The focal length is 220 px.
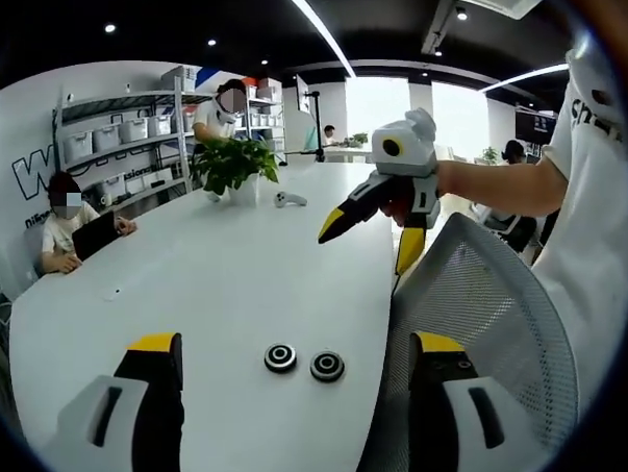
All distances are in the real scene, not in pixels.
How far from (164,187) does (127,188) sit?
451mm

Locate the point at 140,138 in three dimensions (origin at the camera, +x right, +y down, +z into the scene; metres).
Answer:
(-1.706, -0.978, 1.505)

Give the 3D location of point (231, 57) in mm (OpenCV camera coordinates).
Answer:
(-1496, -3360, 2904)

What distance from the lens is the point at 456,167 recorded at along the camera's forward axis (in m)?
0.28

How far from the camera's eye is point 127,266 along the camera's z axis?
1.562 ft

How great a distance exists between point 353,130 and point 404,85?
1.89 m

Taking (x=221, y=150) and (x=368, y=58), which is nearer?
(x=221, y=150)

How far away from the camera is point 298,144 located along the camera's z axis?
17.826 feet

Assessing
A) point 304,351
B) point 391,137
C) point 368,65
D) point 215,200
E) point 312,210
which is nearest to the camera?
point 391,137

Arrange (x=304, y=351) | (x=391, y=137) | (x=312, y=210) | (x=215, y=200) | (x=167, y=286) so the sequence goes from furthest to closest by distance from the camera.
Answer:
1. (x=215, y=200)
2. (x=312, y=210)
3. (x=167, y=286)
4. (x=304, y=351)
5. (x=391, y=137)

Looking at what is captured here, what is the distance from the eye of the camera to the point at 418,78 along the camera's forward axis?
13.301 ft

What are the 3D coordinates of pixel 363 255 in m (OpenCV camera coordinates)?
(0.119, 0.047, 0.513)

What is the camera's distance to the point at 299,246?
567 millimetres

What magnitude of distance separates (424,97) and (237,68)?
173.50 inches

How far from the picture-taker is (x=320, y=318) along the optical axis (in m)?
0.34

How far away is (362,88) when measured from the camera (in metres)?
4.58

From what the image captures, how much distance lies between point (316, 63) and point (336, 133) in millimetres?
1953

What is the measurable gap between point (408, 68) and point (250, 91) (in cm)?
381.5

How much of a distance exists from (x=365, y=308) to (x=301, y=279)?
145 millimetres

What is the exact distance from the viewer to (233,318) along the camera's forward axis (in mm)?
342

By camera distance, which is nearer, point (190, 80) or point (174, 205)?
point (174, 205)

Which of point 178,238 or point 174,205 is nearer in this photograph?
point 178,238

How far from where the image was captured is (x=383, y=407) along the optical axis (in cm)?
20.6
